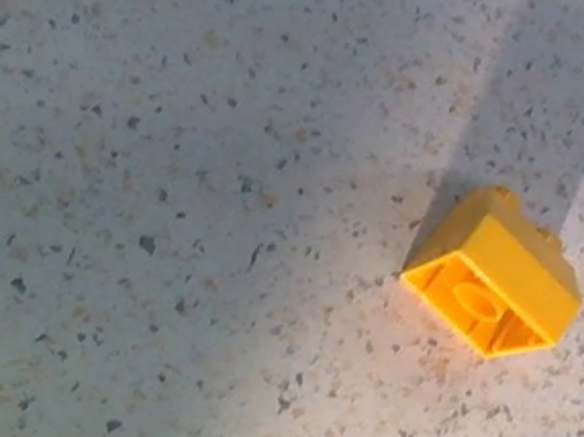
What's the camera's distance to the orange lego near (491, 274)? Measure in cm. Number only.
18.3
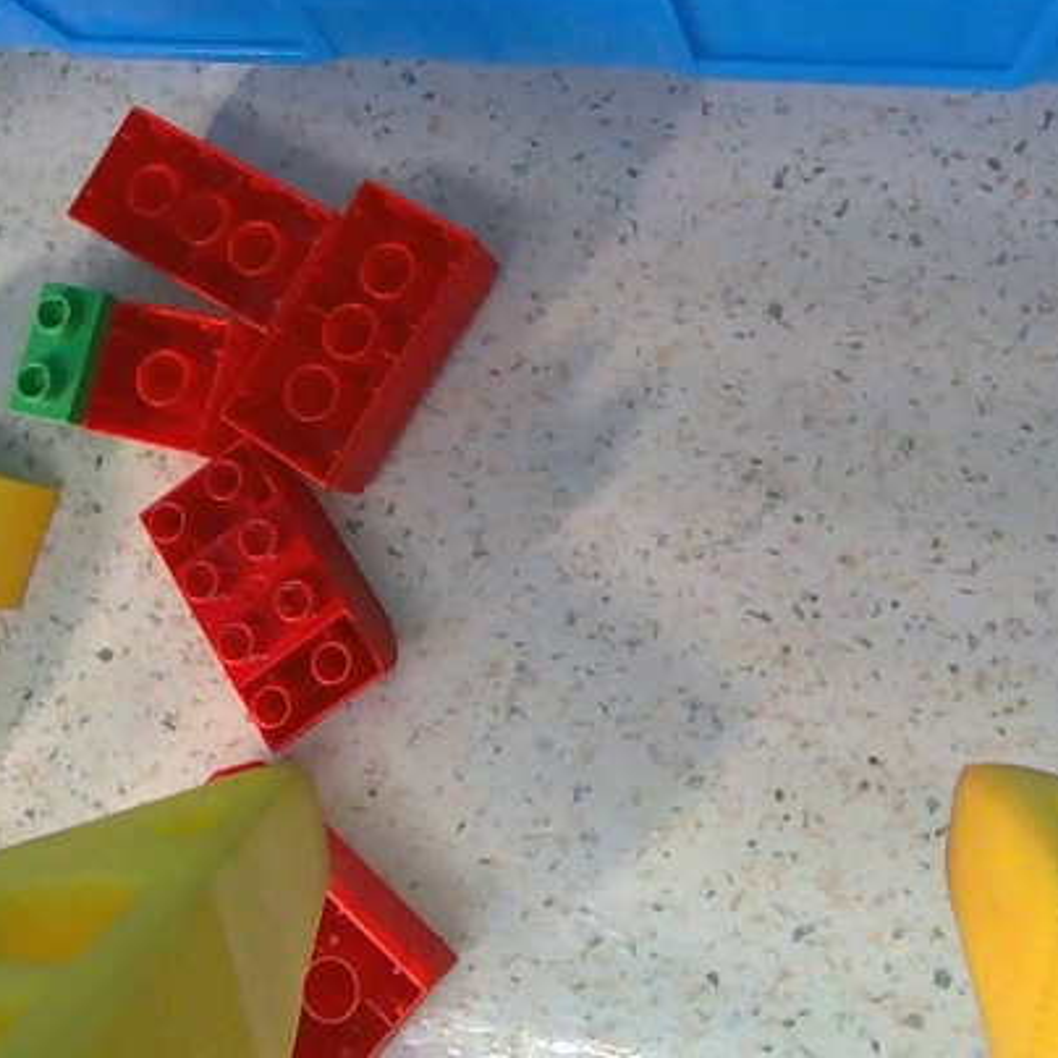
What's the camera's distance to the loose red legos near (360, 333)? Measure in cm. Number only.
23.2
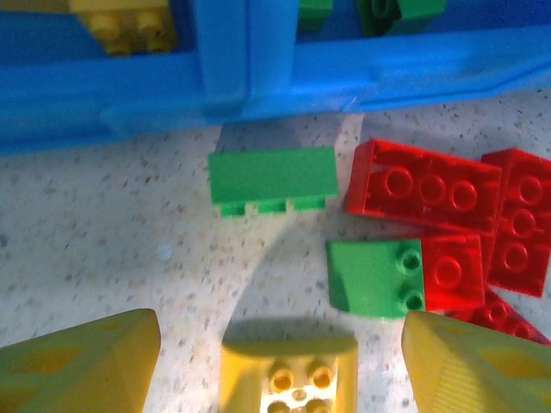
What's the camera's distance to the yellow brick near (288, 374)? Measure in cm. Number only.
13.1
